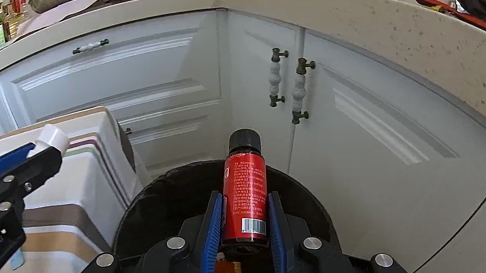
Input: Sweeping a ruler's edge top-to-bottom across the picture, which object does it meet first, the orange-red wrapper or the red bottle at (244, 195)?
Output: the red bottle
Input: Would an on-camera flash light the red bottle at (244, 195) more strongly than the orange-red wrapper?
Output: yes
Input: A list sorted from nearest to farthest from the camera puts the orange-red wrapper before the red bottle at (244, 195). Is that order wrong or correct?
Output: wrong
